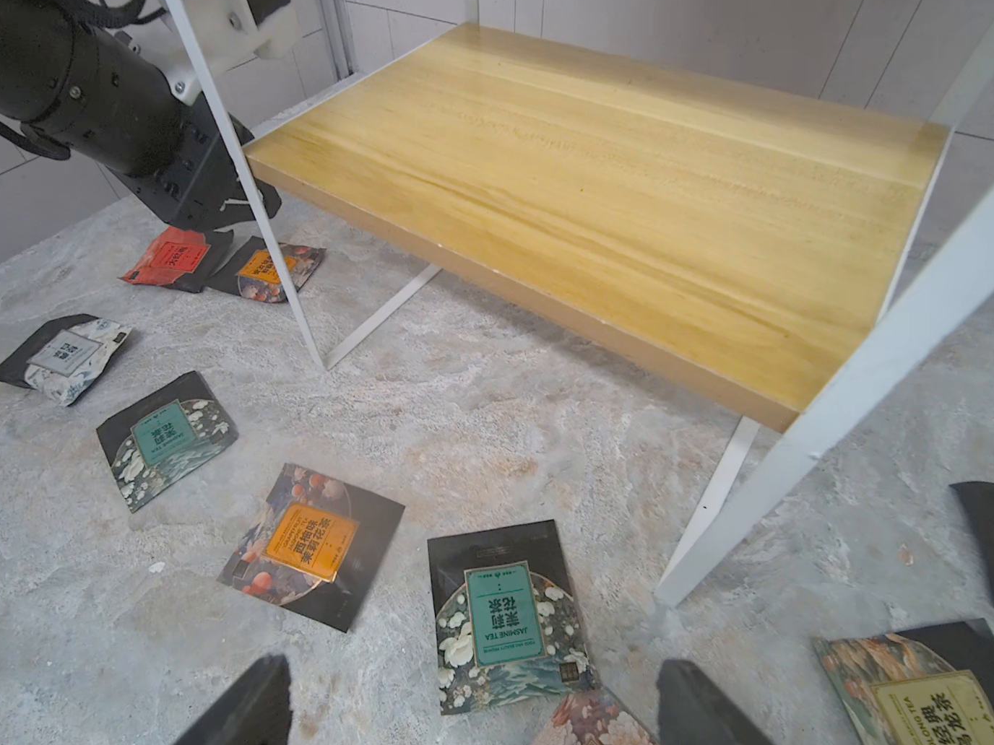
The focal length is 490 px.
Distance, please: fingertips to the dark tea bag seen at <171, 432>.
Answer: Around 13.9 in
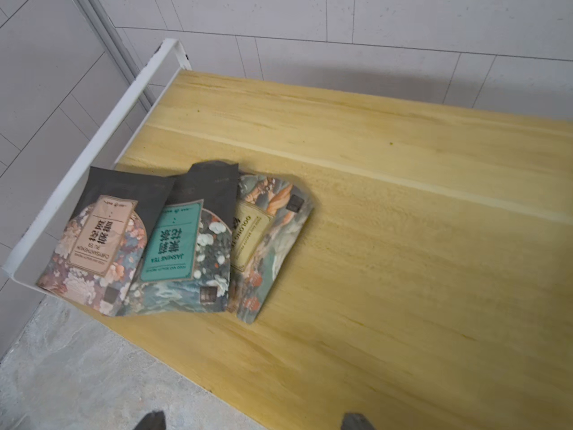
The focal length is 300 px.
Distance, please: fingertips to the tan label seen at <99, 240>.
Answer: Around 6.1 in
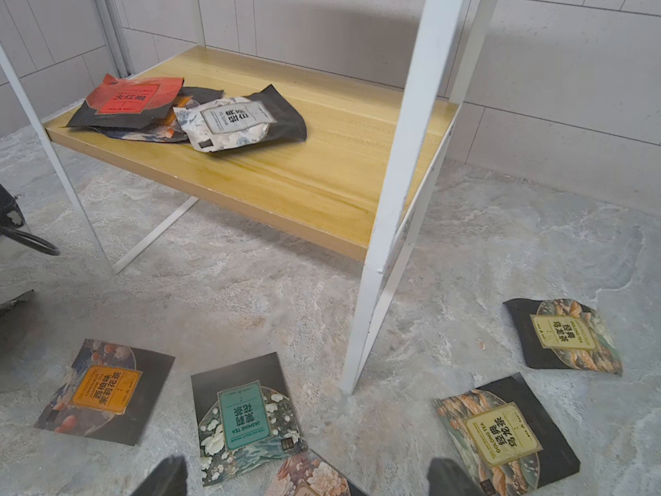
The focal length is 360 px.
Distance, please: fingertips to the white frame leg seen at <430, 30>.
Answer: Around 5.3 in
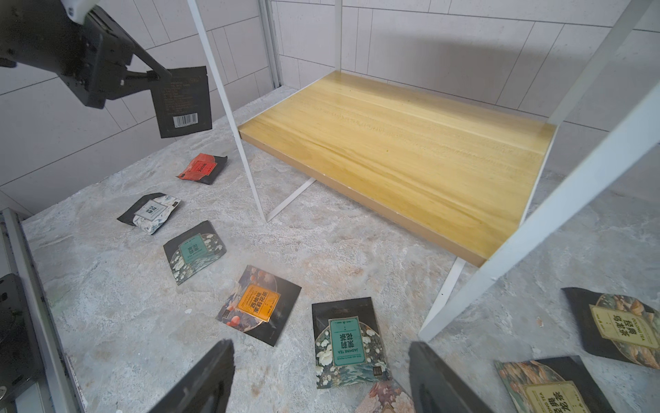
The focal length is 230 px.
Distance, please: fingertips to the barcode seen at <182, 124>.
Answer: Around 15.6 in
